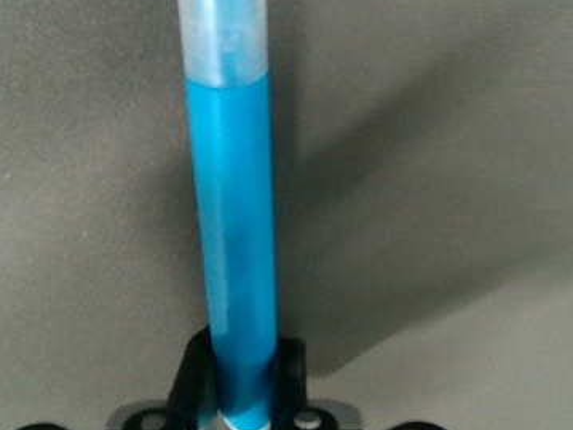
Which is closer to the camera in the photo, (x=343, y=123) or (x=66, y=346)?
(x=343, y=123)

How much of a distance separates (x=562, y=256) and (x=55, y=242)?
0.122 m

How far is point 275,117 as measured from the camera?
12.8cm

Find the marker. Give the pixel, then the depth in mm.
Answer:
(232, 195), 120 mm

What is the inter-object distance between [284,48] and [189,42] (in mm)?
22

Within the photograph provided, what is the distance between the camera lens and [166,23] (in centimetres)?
11.5

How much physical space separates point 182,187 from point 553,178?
0.275ft

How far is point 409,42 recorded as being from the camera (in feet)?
0.397

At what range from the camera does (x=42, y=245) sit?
0.141m

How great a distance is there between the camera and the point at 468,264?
0.154 m

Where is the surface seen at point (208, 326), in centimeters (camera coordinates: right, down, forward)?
(-2.0, 2.8, 15.8)

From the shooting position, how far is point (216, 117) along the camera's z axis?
0.363 ft

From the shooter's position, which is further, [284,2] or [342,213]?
[342,213]

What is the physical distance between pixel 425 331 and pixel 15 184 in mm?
107

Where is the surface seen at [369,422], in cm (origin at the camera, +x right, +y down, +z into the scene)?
(2.4, 6.0, 18.4)

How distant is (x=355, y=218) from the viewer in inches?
5.65

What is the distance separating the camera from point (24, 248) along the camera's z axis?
14.1 centimetres
